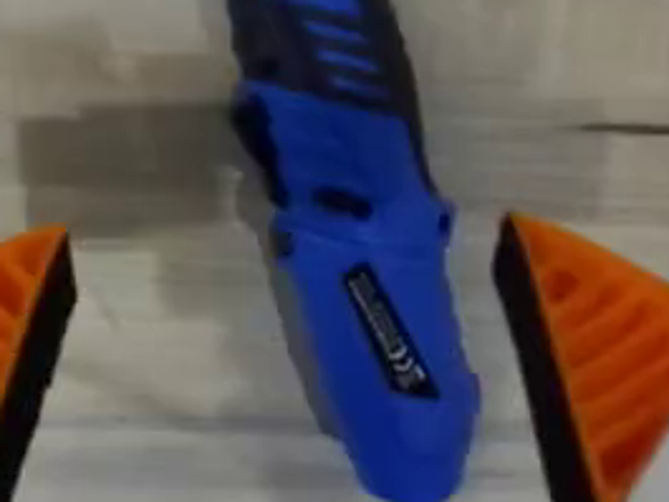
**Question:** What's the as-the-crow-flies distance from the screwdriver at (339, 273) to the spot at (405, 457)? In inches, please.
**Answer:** 2.6

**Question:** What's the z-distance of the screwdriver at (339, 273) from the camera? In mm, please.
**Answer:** 271

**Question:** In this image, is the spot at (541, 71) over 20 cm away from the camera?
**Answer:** yes

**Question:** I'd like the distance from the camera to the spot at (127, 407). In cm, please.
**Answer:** 31.8

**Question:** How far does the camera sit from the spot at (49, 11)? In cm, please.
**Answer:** 26.9

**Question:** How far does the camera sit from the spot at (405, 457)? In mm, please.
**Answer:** 294

